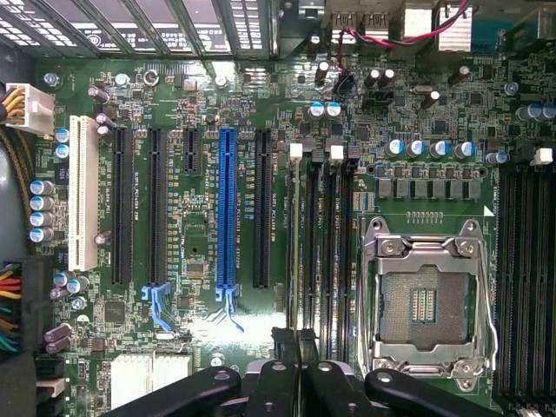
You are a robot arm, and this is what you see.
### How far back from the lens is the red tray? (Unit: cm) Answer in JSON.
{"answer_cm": null}

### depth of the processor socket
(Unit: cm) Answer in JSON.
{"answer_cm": 20.0}

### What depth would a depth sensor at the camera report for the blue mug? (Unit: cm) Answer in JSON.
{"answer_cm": null}

